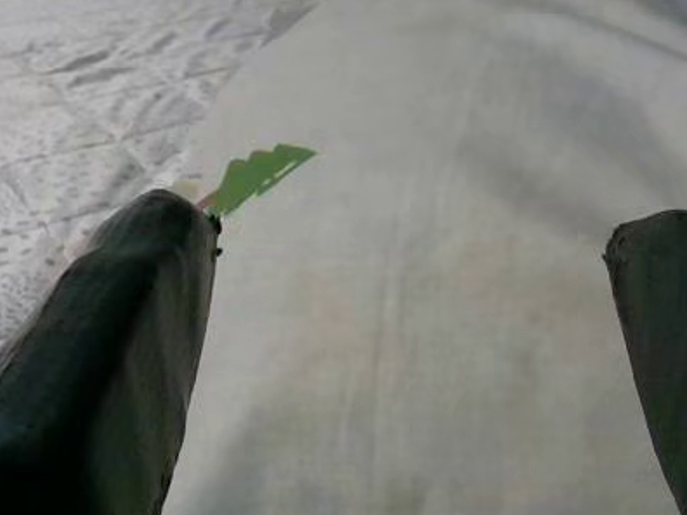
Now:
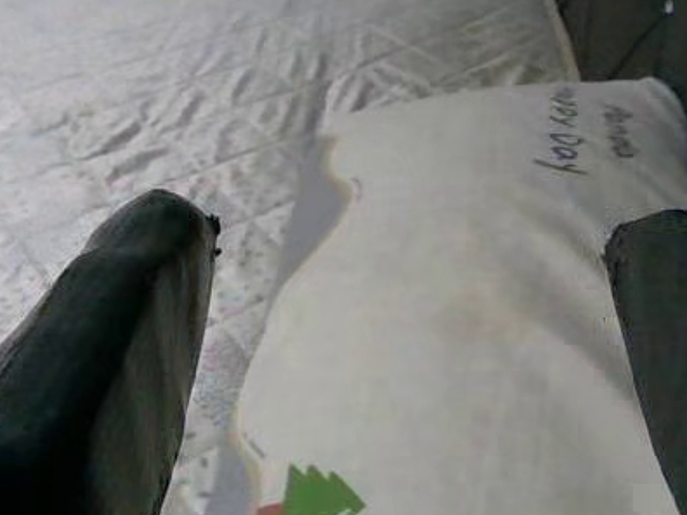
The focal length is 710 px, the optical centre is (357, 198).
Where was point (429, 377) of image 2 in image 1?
[398, 64]
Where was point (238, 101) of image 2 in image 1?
[212, 38]
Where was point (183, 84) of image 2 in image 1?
[156, 26]
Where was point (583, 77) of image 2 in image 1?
hidden
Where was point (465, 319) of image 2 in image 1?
[440, 33]
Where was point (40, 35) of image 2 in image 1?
out of view
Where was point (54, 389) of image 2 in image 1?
on the gripper
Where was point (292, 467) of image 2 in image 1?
[234, 163]
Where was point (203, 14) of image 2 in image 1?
out of view
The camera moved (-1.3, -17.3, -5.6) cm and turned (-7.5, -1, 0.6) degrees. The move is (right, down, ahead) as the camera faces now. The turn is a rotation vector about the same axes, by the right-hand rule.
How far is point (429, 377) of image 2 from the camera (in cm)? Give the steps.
In image 1: (398, 64)
Lens distortion: small
With the camera's turn undone = (398, 64) rotated by (7.5, 1, -0.6) degrees = (410, -36)
Shift in y = -36 - 377 = -413 px
Pixels from centre = -36 - 198 = -234 px
Depth = (focal length × move down - pixels from centre × move ahead) / shift = (710 × (-17.3) - (-234) × (-5.6)) / (-413) = (-12283 - 1310.4) / (-413) = -13593.4 / (-413) = 32.9 cm
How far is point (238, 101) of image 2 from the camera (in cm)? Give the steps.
In image 1: (212, 38)
Lens distortion: small
With the camera's turn undone = (212, 38) rotated by (7.5, 1, -0.6) degrees = (217, -61)
Shift in y = -61 - 101 = -162 px
Pixels from centre = -61 - 198 = -259 px
Depth = (focal length × move down - pixels from centre × move ahead) / shift = (710 × (-17.3) - (-259) × (-5.6)) / (-162) = (-12283 - 1450.4) / (-162) = -13733.4 / (-162) = 84.8 cm
